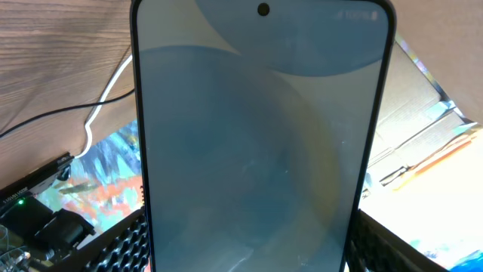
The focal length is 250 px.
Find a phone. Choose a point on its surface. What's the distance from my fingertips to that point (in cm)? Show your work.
Where the fingertips would meet: pixel (239, 223), depth ≈ 9.5 cm
Phone: pixel (260, 72), depth ≈ 7.3 cm
Ahead = object depth − fingertip depth = 7.3 − 9.5 = -2.2 cm
Right of the fingertips ≈ 0.6 cm
Down from the fingertips ≈ -5.3 cm
Distance = √(ahead² + right² + down²) = √((-2.2)² + 0.6² + (-5.3)²) = 5.8 cm
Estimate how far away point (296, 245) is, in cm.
9.1
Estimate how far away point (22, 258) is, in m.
0.43
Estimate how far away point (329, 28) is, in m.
0.07
